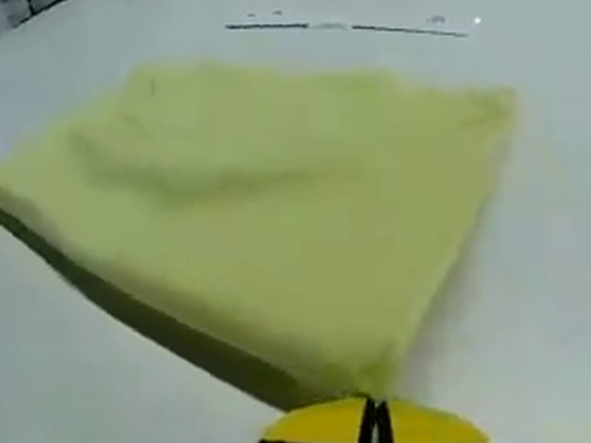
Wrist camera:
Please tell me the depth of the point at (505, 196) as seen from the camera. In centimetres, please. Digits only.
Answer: 19.1
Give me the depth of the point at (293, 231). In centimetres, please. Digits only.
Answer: 18.0
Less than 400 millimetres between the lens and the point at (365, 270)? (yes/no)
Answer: Yes
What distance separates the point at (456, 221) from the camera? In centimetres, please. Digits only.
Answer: 17.3
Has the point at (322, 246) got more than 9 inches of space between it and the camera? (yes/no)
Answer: No
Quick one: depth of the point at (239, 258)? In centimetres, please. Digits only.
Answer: 17.4
